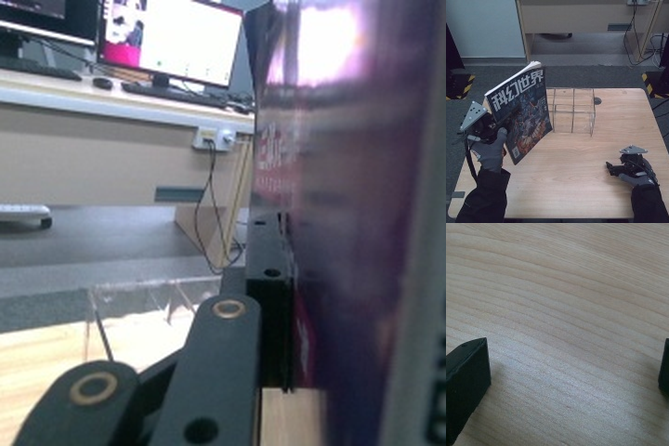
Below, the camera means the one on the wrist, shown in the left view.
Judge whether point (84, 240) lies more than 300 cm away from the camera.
no
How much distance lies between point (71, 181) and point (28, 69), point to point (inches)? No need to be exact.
around 17 in
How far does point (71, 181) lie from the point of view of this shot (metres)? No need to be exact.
around 1.47 m
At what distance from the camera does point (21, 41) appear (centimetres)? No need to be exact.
around 164 cm
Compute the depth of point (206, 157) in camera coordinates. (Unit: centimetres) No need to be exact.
around 167 cm
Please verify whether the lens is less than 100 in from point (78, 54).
yes
